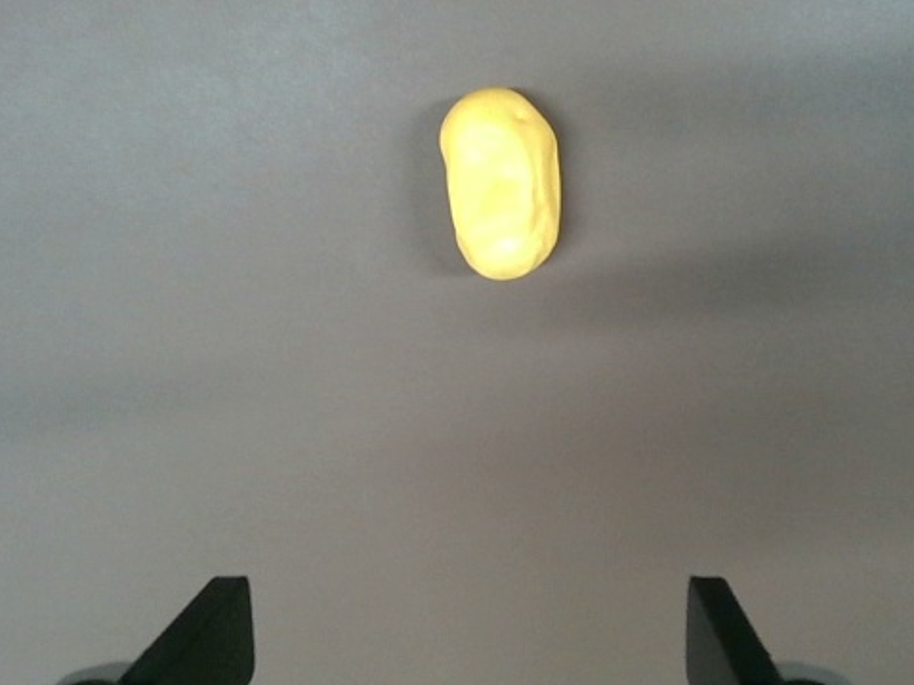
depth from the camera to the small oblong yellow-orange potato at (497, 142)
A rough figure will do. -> 34 cm.
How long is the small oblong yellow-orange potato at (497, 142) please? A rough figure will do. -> 9 cm.
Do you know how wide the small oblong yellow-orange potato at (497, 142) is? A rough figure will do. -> 5 cm.
